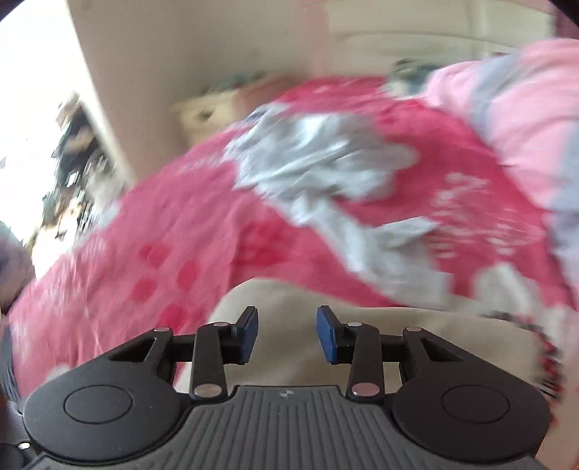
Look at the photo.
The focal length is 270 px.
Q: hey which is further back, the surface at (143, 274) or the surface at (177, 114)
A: The surface at (177, 114) is the farther one.
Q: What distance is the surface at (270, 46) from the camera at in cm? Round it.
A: Around 110 centimeters.
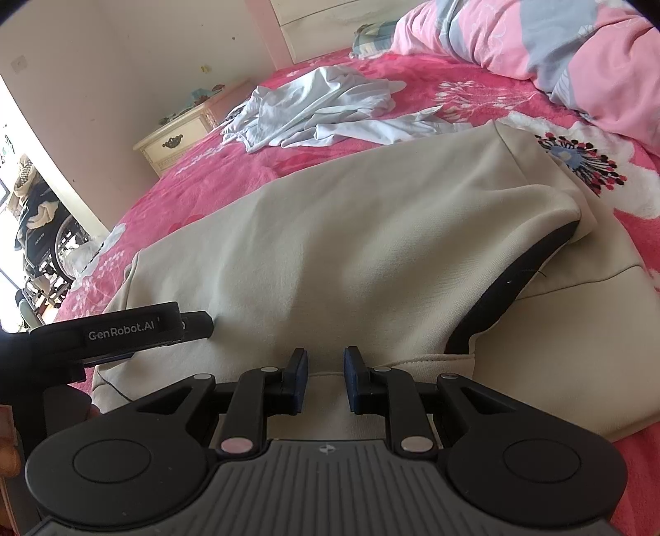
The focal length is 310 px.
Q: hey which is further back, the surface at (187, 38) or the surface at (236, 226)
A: The surface at (187, 38) is the farther one.
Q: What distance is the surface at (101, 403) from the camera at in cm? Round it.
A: Around 22 centimeters.
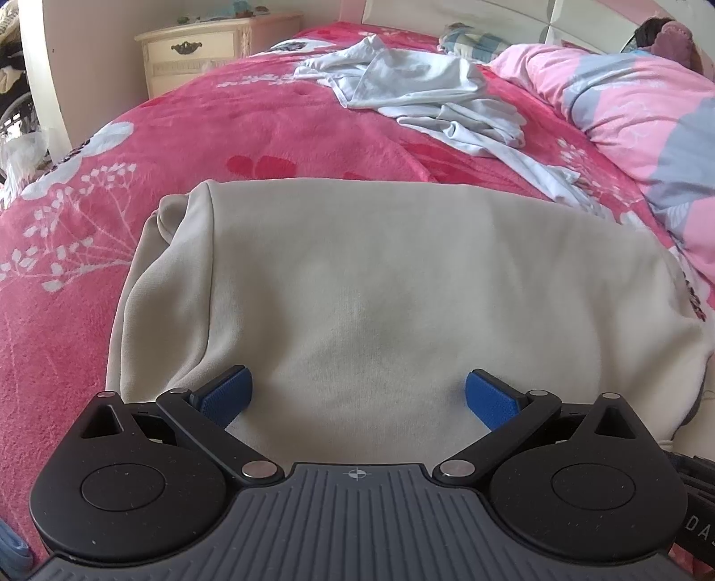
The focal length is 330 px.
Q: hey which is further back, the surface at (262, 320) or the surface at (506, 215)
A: The surface at (506, 215) is the farther one.
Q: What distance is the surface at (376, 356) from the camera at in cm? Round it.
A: Around 15 centimeters.
